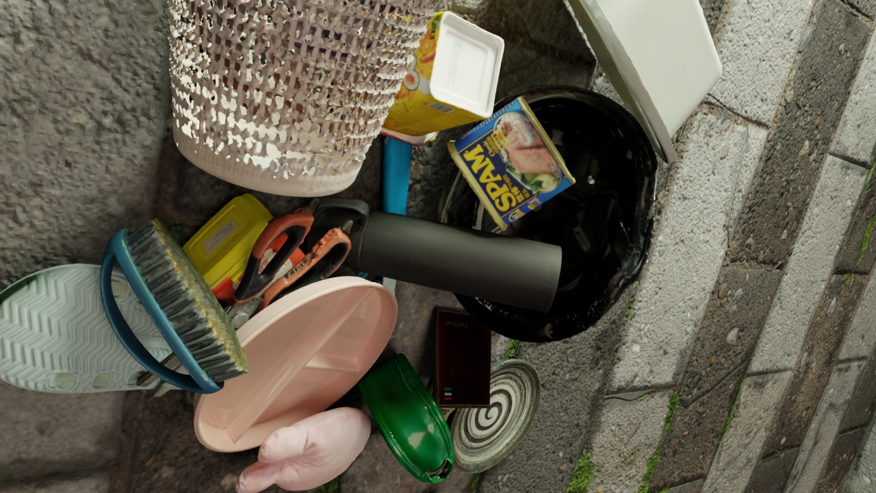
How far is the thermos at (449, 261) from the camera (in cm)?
61.4
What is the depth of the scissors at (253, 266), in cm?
53.9
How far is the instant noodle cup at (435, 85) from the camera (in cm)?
58.9
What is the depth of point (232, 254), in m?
0.539
